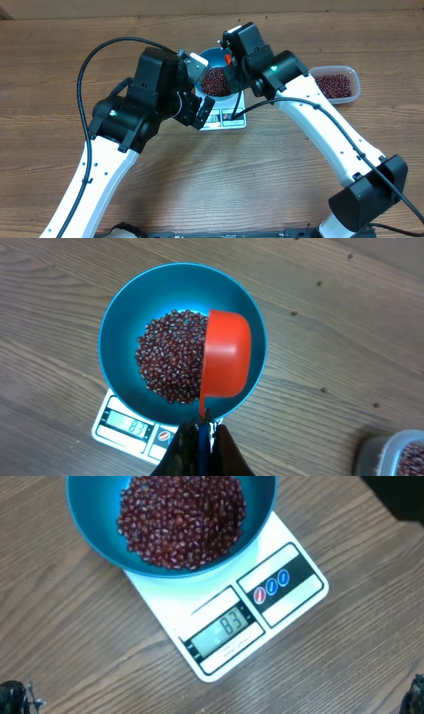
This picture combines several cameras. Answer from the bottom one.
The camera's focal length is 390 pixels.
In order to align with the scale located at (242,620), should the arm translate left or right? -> right
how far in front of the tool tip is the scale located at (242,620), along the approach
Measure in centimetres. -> roughly 23.1 centimetres
